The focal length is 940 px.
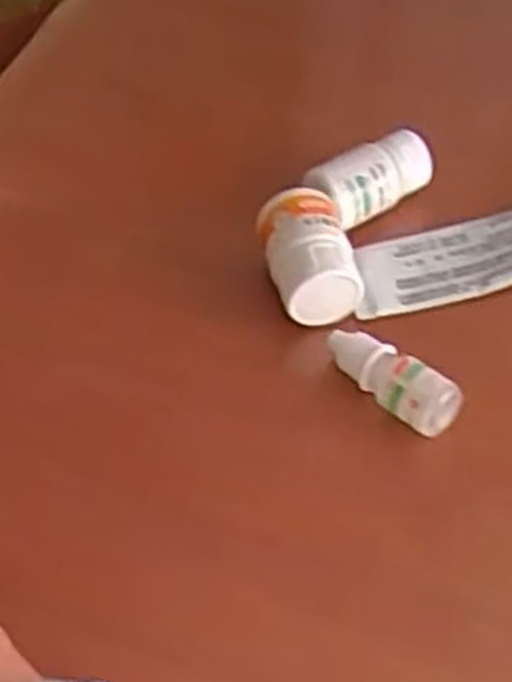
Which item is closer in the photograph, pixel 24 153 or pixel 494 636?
pixel 494 636

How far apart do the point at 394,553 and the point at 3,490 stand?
14.2 cm

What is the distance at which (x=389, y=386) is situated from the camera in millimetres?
345

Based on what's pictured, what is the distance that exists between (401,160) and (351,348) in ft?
0.31

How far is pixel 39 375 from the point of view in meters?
0.37

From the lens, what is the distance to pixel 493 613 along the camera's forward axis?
0.30m

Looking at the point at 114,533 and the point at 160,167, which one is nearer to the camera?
the point at 114,533

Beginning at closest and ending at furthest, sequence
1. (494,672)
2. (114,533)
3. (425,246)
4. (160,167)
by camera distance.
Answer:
1. (494,672)
2. (114,533)
3. (425,246)
4. (160,167)

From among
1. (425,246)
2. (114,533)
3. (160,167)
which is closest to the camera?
(114,533)

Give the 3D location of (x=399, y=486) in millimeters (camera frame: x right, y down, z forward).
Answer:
(51, 52, 335)

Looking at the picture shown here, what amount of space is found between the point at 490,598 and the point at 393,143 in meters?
0.20

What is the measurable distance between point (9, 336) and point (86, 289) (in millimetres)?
38

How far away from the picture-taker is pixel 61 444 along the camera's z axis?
0.35 m

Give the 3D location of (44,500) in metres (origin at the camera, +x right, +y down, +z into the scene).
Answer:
(-0.076, 0.057, 0.338)

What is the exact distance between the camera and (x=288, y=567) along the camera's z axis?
31.5 cm

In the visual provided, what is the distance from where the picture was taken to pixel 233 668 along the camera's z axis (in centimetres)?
29.4

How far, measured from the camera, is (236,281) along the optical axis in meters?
0.39

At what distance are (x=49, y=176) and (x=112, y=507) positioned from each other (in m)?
0.17

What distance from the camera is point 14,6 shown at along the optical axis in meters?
0.87

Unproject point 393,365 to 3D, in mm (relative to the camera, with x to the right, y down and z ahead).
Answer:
(51, 9, 346)

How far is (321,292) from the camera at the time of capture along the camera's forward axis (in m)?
0.36

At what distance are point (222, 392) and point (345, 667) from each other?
11.3cm
